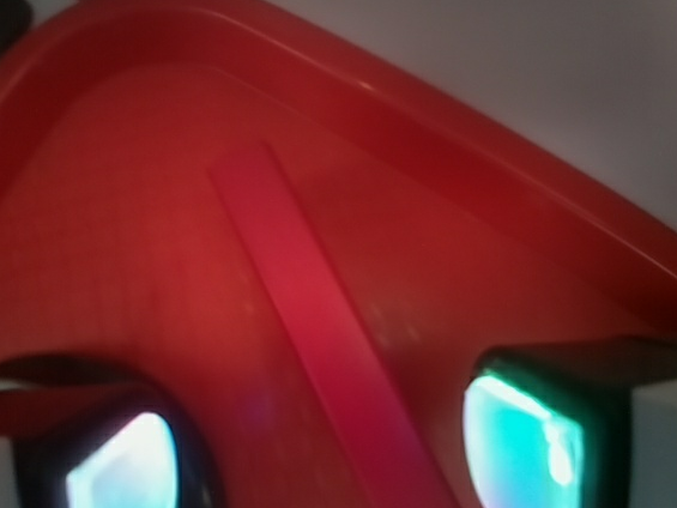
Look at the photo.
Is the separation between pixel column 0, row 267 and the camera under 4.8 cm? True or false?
false

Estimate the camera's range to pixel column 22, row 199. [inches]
4.7 in

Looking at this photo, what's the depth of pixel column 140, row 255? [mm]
117 mm

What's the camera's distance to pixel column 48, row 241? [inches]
4.6 in

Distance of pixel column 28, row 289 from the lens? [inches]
4.5 in

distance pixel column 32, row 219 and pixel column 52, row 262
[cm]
1.7 cm

